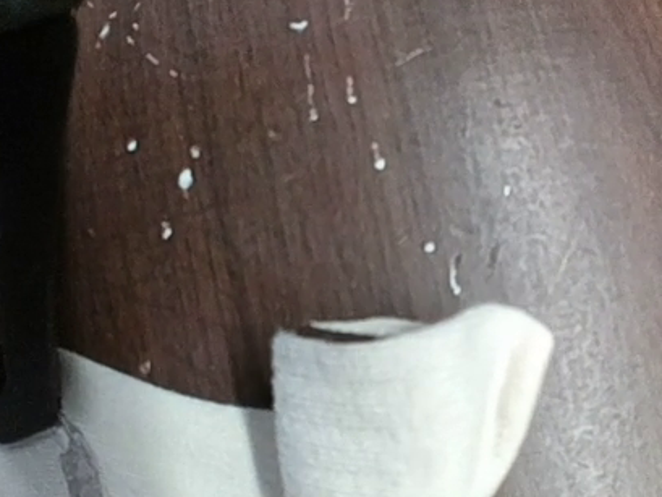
**Question:** Quick one: depth of pixel (x=123, y=50)?
**Answer:** Approximately 12.3 cm

**Question:** Estimate the camera's range to pixel (x=72, y=327).
**Answer:** Approximately 10.9 cm

**Question:** What distance is pixel (x=237, y=212) from the camera at?
**Answer:** Approximately 11.3 cm

**Question:** Range to pixel (x=141, y=0)?
**Answer:** Approximately 12.6 cm

**Question:** How far away from the viewer does pixel (x=604, y=164) sit?
**Answer:** Approximately 11.3 cm

**Question:** Can you tell how far pixel (x=340, y=138) is from the camera?
**Answer:** Approximately 11.6 cm

